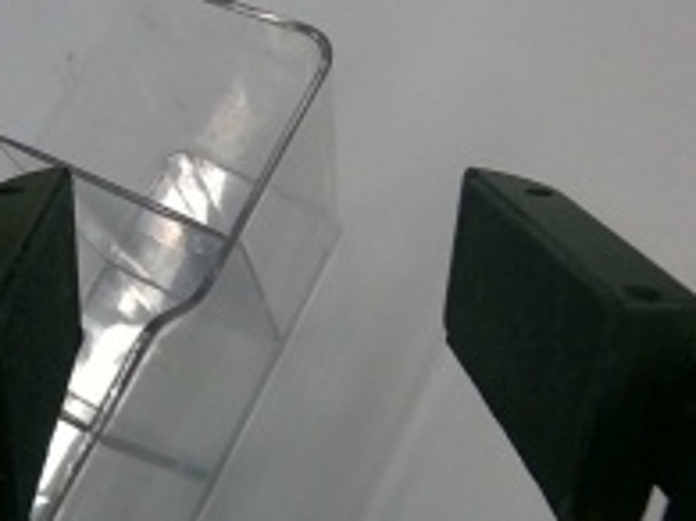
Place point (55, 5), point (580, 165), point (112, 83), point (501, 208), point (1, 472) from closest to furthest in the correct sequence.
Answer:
point (1, 472), point (501, 208), point (55, 5), point (112, 83), point (580, 165)

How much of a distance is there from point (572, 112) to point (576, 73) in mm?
13

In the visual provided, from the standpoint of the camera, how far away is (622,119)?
0.241 metres

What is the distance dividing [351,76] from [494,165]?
5.3 centimetres

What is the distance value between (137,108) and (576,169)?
126 mm

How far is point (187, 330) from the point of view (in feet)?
0.439

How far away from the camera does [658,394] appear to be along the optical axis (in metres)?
0.082

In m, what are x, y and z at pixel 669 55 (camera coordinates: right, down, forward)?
(0.093, -0.061, 0.248)

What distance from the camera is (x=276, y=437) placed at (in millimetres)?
215

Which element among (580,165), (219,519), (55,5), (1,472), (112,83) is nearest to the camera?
(1,472)

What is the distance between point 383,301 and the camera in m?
0.226

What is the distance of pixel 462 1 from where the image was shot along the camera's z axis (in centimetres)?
25.7

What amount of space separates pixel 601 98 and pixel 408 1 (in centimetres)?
6.7

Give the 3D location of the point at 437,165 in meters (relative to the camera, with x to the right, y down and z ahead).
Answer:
(0.025, -0.028, 0.239)

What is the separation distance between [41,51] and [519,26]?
15.3 cm

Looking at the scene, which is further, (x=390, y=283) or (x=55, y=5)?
(x=390, y=283)

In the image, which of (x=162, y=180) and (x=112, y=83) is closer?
(x=112, y=83)

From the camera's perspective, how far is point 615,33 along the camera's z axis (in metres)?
0.251

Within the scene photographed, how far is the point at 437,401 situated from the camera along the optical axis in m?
0.217

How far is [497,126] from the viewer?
0.242 metres

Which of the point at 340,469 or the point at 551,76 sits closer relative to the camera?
the point at 340,469

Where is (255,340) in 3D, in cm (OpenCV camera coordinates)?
(-2.3, 2.0, 18.9)
